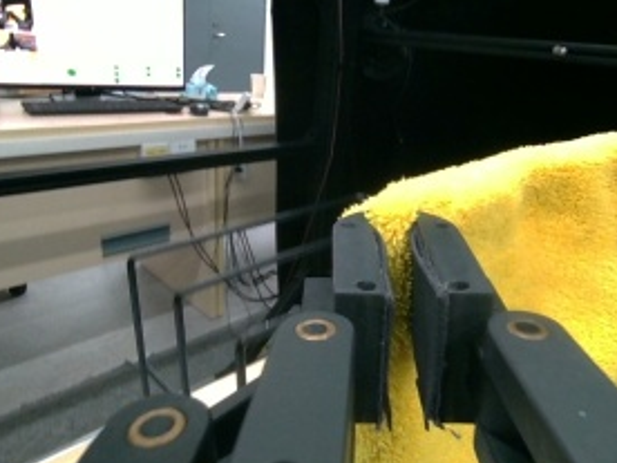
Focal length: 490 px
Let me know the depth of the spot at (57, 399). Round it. About 1.4m
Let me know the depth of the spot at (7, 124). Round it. About 1.3m
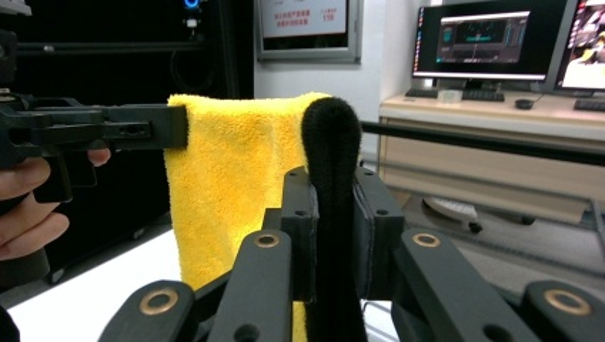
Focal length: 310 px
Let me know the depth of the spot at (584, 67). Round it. About 1.3m
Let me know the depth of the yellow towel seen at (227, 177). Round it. About 0.2m
